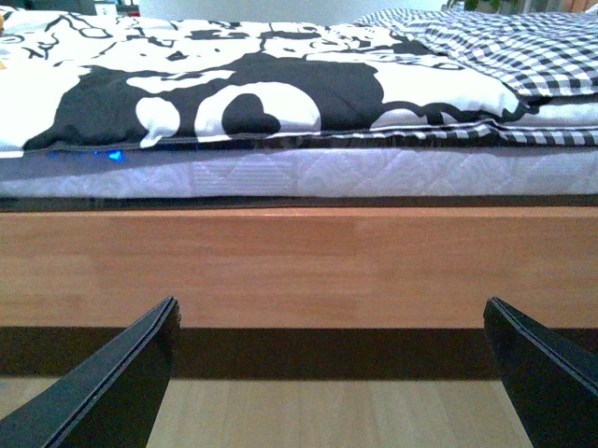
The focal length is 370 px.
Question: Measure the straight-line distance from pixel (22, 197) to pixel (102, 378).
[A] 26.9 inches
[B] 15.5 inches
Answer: B

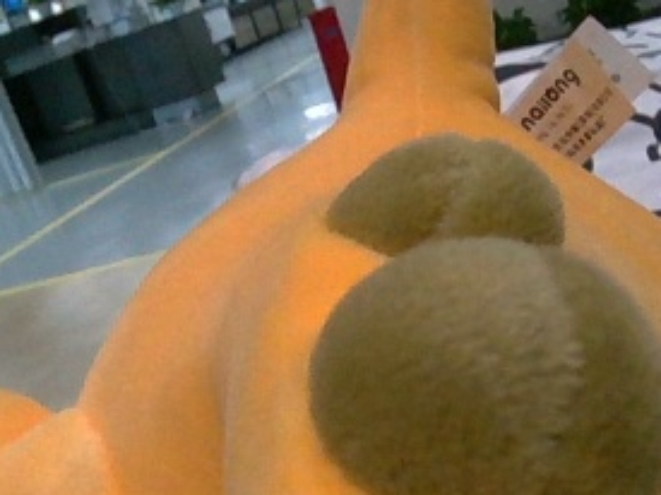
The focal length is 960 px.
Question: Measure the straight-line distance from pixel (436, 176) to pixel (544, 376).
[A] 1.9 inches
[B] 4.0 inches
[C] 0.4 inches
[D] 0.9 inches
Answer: D

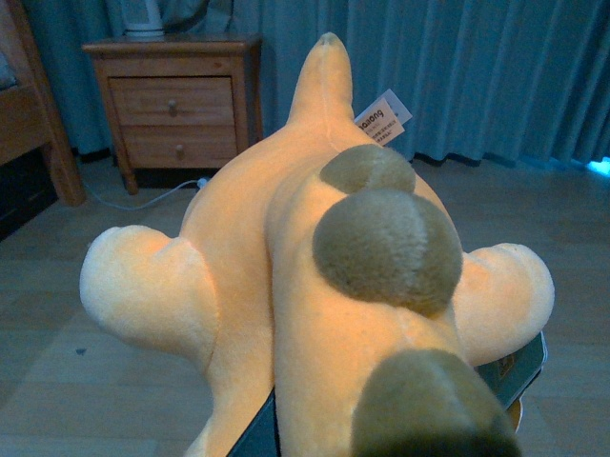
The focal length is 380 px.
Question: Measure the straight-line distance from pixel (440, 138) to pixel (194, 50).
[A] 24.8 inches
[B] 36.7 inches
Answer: B

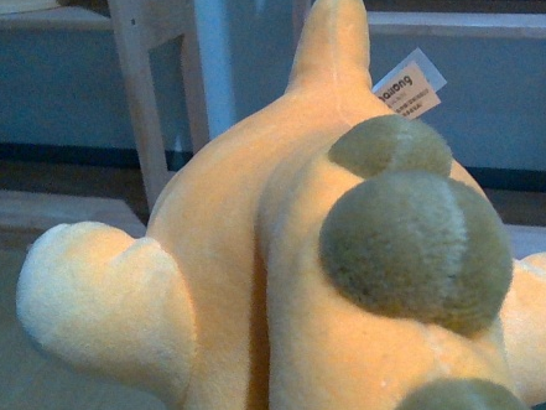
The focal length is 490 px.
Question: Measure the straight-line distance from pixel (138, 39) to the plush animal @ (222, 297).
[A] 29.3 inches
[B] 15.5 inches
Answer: A

